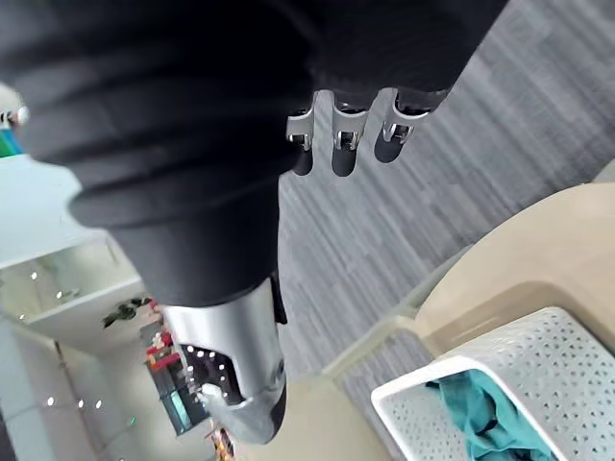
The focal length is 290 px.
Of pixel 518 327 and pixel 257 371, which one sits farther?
pixel 518 327

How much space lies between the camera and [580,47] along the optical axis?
50.1 centimetres

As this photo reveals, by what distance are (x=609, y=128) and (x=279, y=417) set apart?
74.7 centimetres

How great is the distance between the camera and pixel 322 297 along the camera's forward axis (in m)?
1.635

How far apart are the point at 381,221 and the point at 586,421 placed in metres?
0.838

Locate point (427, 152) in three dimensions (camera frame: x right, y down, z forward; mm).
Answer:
(351, -249, 808)

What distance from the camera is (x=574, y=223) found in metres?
0.268

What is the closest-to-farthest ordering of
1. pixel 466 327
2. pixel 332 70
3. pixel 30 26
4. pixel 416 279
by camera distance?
pixel 30 26
pixel 332 70
pixel 466 327
pixel 416 279

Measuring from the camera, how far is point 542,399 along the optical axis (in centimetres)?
23.8

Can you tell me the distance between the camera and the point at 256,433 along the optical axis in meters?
0.077

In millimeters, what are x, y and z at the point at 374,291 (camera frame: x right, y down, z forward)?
(311, 211, 1226)

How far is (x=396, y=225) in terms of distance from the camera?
3.242 ft

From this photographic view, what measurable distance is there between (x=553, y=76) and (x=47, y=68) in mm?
782

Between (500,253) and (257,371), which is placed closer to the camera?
(257,371)

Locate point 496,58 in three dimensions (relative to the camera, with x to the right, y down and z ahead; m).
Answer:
(0.412, -0.388, 0.609)

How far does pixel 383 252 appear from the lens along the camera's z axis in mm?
1088

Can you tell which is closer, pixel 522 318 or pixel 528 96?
pixel 522 318

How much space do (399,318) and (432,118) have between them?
554 millimetres

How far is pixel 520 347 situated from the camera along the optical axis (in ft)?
0.851

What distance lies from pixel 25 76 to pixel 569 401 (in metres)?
0.368

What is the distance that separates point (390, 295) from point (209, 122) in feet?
3.877

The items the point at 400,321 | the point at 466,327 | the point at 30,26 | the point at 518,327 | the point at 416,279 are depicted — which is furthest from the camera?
the point at 416,279

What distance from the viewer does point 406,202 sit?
0.919 m
